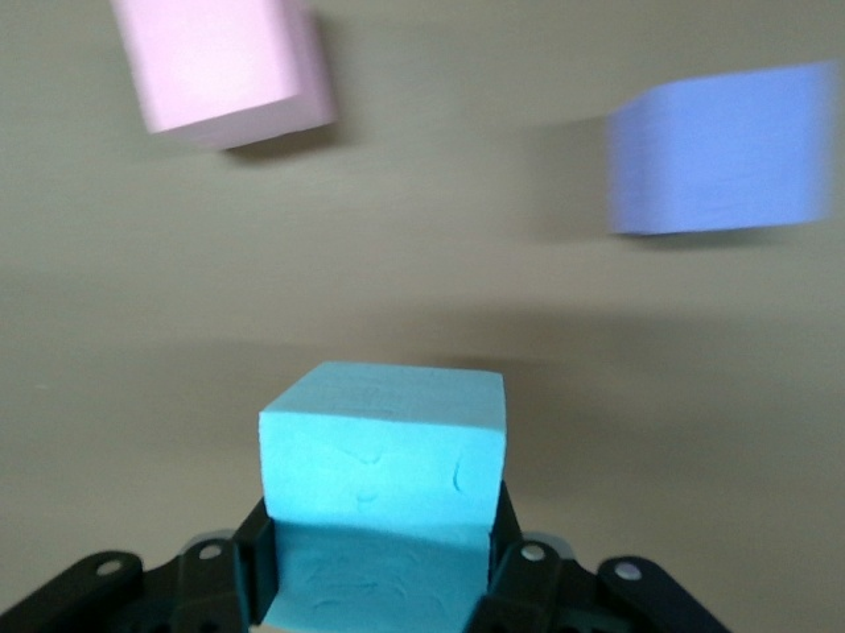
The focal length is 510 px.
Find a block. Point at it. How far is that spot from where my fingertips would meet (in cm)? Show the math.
Where the fingertips would meet: pixel (392, 504), depth ≈ 16.4 cm
Block: pixel (383, 455), depth ≈ 12.2 cm
Forward = object depth − fingertip depth = 12.2 − 16.4 = -4.2 cm
Right of the fingertips ≈ 0.1 cm
Down from the fingertips ≈ -2.7 cm
Straight-line distance = √(forward² + right² + down²) = √((-4.2)² + 0.1² + (-2.7)²) = 5.0 cm
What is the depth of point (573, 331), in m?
0.281
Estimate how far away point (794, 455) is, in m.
0.284
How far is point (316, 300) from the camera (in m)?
0.290
